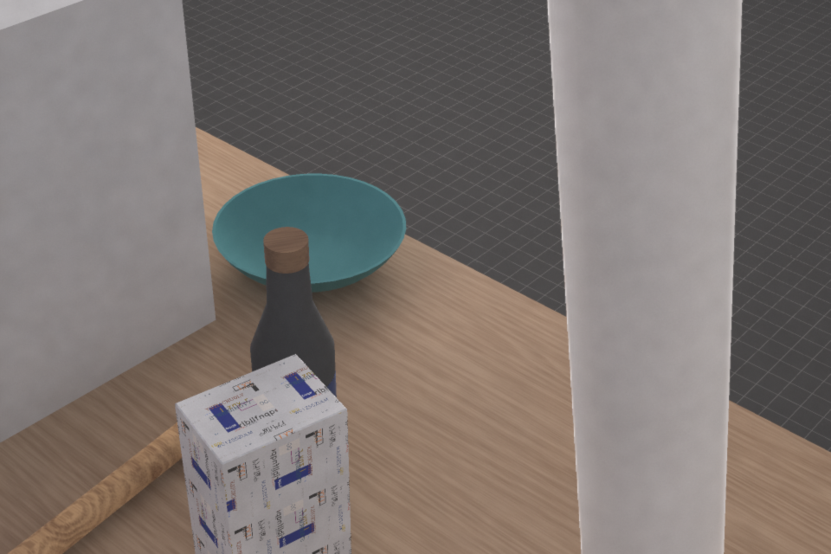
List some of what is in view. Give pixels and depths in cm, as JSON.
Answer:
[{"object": "bowl", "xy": [329, 218], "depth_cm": 126.9}]

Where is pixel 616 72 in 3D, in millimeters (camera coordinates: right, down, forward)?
(63, -64, 402)

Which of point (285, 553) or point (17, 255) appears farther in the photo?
point (17, 255)

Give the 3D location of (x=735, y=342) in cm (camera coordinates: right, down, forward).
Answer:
(54.4, 11.1, 218.0)

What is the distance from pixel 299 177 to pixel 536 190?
1.329m

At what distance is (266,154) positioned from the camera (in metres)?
2.651

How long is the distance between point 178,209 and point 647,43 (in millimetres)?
720

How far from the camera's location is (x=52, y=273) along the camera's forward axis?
992mm

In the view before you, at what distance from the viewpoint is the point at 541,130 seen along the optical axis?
8.996 feet

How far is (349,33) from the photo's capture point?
10.179 feet

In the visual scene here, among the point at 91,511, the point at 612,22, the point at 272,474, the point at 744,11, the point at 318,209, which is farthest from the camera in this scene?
the point at 744,11

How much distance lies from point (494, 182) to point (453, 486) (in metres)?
1.625

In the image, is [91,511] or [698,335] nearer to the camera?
[698,335]

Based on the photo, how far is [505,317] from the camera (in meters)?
1.163

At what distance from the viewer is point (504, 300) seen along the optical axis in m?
1.183

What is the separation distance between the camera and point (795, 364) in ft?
7.003

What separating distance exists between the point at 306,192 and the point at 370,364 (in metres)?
0.241

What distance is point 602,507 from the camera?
1.724 ft
